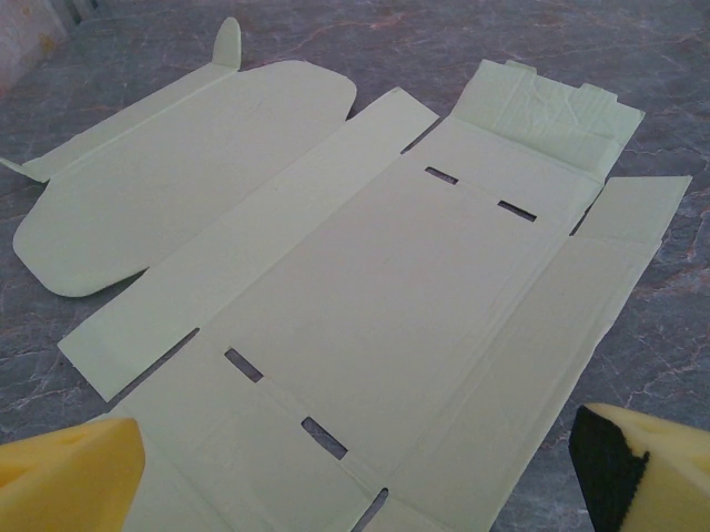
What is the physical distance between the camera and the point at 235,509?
14.8 centimetres

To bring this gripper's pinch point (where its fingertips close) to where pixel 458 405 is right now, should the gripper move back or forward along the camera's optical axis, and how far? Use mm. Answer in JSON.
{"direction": "forward", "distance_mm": 71}

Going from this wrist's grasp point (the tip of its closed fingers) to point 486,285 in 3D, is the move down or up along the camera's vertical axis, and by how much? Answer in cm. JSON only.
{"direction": "up", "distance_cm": 2.6}

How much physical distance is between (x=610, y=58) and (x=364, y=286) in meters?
0.258

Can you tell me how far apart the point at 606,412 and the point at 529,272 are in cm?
12.3

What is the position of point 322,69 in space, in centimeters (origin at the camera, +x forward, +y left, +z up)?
(30.2, 1.9, 13.8)

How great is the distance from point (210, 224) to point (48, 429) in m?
0.114

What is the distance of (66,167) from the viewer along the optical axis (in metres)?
0.264

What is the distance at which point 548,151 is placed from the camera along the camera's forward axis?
24.5 cm

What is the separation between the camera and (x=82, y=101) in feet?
1.017

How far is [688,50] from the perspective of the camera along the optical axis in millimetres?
304

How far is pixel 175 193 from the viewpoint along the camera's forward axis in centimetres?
24.6

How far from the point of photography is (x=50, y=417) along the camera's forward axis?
0.171 meters

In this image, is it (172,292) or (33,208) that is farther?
(33,208)

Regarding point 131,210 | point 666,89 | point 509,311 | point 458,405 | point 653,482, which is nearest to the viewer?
point 653,482

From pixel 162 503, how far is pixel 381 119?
9.11 inches

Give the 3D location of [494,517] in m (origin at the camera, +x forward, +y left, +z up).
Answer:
(0.142, -0.047, -0.082)

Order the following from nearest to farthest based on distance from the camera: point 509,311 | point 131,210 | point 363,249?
1. point 509,311
2. point 363,249
3. point 131,210

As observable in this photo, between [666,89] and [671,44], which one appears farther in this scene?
[671,44]

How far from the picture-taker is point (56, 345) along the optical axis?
0.191 m

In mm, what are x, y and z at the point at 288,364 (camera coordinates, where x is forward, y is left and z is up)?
(179, 25, -40)

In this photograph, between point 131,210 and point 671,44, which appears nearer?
point 131,210

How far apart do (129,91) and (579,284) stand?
12.59 inches

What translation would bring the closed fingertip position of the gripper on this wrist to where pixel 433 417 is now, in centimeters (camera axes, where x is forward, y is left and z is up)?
(6.9, -3.0, -2.1)

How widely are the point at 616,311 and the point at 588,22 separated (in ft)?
0.883

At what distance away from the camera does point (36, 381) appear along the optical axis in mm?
181

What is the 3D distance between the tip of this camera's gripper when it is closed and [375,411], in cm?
7.5
